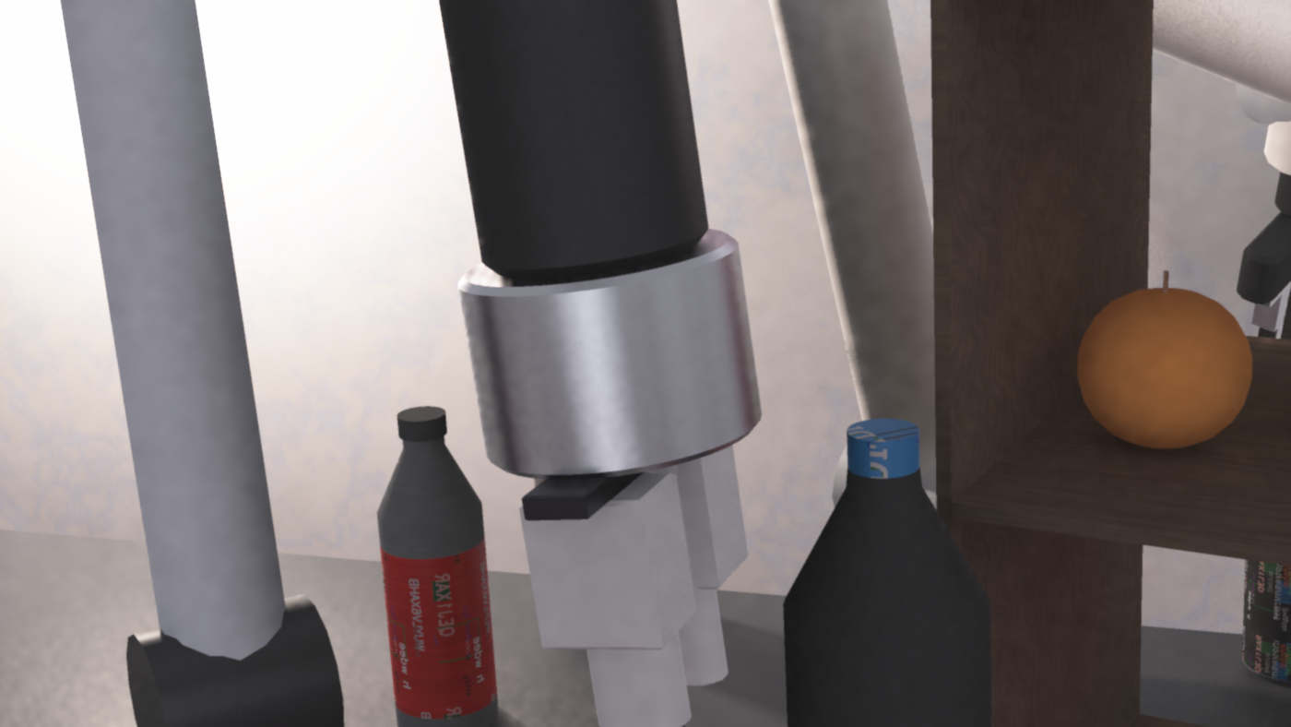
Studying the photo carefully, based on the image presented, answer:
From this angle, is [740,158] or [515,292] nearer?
[515,292]

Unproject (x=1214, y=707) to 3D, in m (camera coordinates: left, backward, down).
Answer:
(-0.353, -1.266, 0.213)

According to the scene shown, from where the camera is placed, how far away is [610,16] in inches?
17.81

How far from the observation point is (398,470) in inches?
49.19

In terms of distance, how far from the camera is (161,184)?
88.4 centimetres

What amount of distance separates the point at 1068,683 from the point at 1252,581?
239 mm

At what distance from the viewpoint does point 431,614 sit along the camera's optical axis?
1252 millimetres

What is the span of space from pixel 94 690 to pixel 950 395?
71.9 centimetres

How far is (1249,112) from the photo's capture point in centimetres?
140.9

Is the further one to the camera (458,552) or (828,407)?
(828,407)

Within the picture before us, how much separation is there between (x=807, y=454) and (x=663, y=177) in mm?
1308

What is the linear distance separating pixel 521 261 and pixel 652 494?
0.203ft

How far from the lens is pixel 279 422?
1.92 meters

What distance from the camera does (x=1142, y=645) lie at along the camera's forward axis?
1.36m

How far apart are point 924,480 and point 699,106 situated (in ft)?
1.75

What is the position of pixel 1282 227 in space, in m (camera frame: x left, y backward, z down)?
(-0.447, -1.431, -0.095)

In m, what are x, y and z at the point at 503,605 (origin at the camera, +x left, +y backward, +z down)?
(0.103, -1.476, 0.175)

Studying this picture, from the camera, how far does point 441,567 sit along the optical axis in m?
1.24

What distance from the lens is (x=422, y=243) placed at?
5.973 feet

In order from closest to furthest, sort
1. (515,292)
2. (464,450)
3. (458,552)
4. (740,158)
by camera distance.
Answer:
(515,292) → (458,552) → (740,158) → (464,450)

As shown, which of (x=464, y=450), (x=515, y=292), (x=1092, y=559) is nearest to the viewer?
(x=515, y=292)

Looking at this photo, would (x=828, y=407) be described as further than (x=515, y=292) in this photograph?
Yes

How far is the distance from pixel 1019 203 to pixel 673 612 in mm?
528
